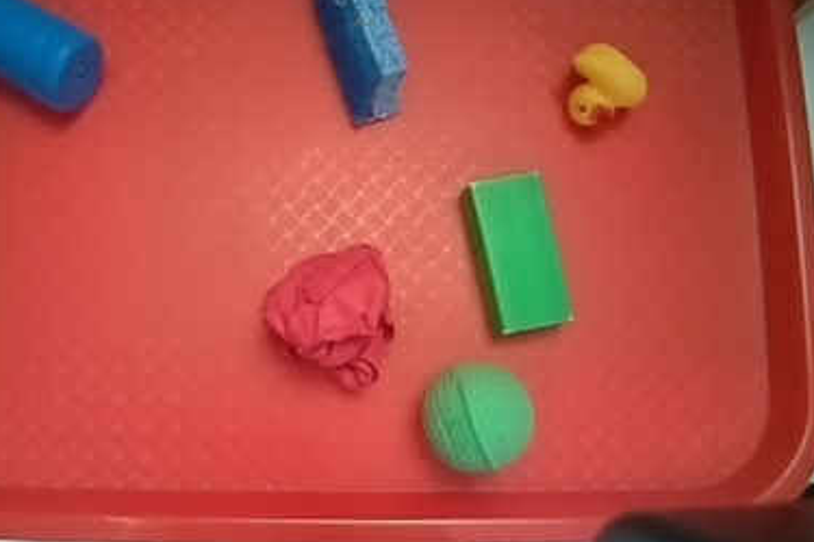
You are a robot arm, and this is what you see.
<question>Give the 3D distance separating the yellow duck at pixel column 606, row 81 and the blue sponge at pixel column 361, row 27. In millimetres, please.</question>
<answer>Just about 97 mm.</answer>
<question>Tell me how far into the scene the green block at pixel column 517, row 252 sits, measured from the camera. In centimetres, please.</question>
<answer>Maybe 27.2 cm.</answer>
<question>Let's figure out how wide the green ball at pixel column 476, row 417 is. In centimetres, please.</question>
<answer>About 3.8 cm across.</answer>
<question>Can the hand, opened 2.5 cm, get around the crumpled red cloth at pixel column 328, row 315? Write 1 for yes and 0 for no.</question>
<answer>0</answer>
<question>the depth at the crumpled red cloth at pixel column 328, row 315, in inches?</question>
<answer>9.6 in, roughly.</answer>
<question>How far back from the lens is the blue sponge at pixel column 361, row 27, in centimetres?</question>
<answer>26.7 cm.</answer>
